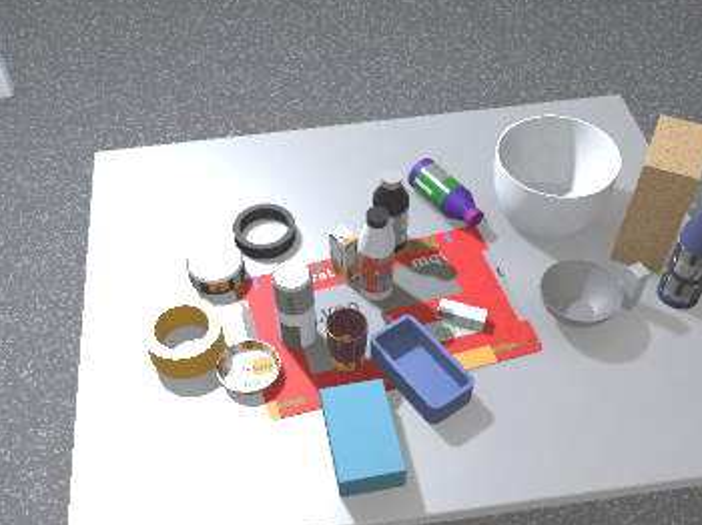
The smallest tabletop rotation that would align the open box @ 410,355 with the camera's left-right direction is 54°.
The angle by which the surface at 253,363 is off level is 0°.
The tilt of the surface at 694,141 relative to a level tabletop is 0°.
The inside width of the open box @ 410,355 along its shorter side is 6 cm.
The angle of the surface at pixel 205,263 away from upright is 90°.
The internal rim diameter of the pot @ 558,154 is 18 cm.
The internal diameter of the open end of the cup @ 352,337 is 5 cm.
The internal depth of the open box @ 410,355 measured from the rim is 3 cm.
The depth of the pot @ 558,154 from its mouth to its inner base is 11 cm.
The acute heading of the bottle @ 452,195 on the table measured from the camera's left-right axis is 54°.
